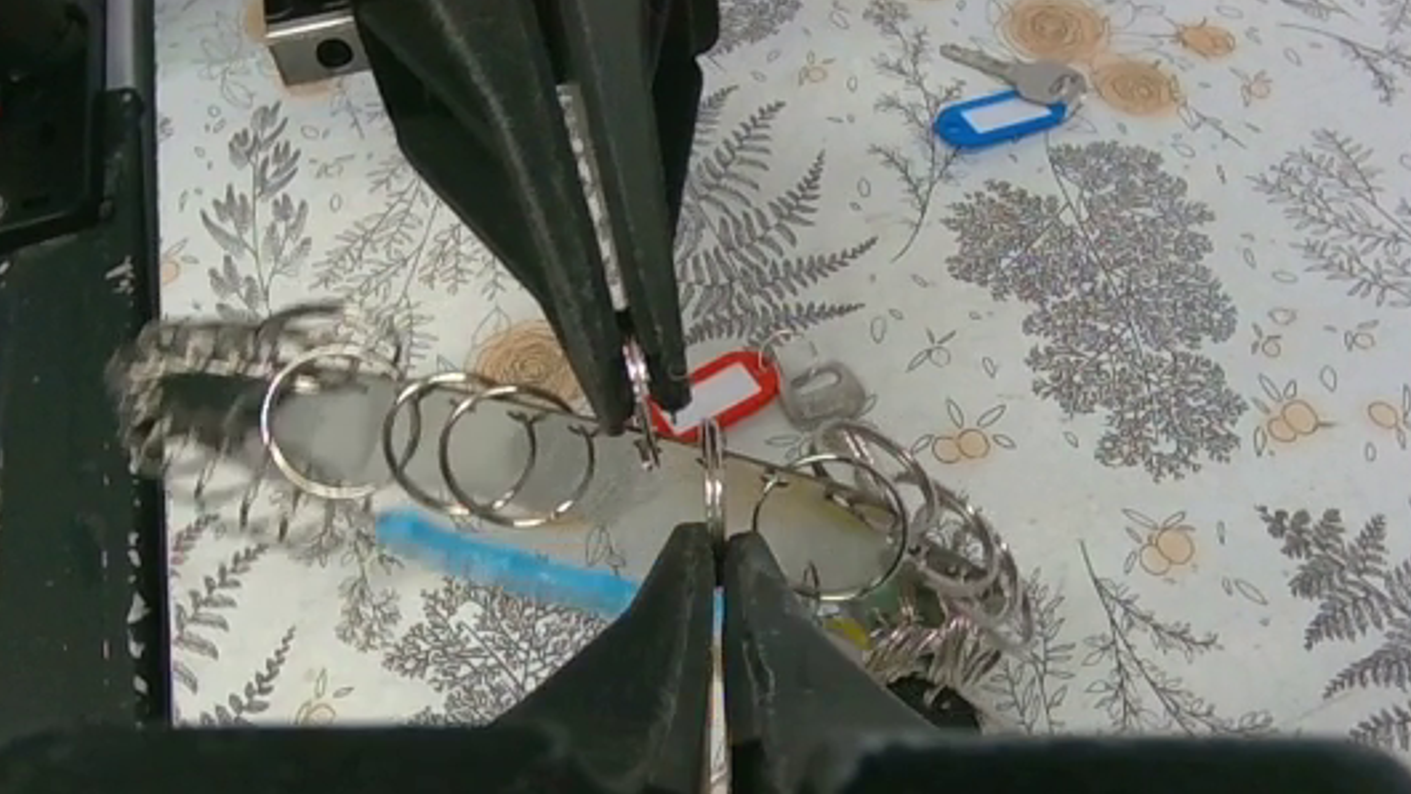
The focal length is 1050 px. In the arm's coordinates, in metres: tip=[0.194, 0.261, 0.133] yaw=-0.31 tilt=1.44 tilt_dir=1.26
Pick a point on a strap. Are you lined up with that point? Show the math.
Strap: at (496, 566)
Spot straight below the gripper: (751, 779)
Error right in the picture ≈ -0.070 m
Error up in the picture ≈ 0.057 m
Picture right, in the arm's axes = (cos(yaw), sin(yaw)) = (cos(-0.31), sin(-0.31)) = (0.952, -0.305)
Picture up, in the arm's axes = (-sin(yaw), cos(yaw)) = (0.305, 0.952)
Move = error right × picture right + error up × picture up = -0.070 × (0.952, -0.305) + 0.057 × (0.305, 0.952) = (-0.049, 0.076) m
Goal = tip + move = (0.194, 0.261) + (-0.049, 0.076) = (0.145, 0.337) m
Length of the move = √((-0.049)² + 0.076²) = 0.090 m
Lined up (within 0.02 m)? 0.090 ≥ 0.02, so no
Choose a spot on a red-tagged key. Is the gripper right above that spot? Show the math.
Red-tagged key: at (720, 395)
Spot straight below the gripper: (751, 779)
Error right in the picture ≈ -0.008 m
Error up in the picture ≈ 0.110 m
Picture right, in the arm's axes = (cos(yaw), sin(yaw)) = (cos(-0.31), sin(-0.31)) = (0.952, -0.305)
Picture up, in the arm's axes = (-sin(yaw), cos(yaw)) = (0.305, 0.952)
Move = error right × picture right + error up × picture up = -0.008 × (0.952, -0.305) + 0.110 × (0.305, 0.952) = (0.026, 0.107) m
Goal = tip + move = (0.194, 0.261) + (0.026, 0.107) = (0.220, 0.368) m
Length of the move = √(0.026² + 0.107²) = 0.110 m
Lined up (within 0.02 m)? 0.110 ≥ 0.02, so no
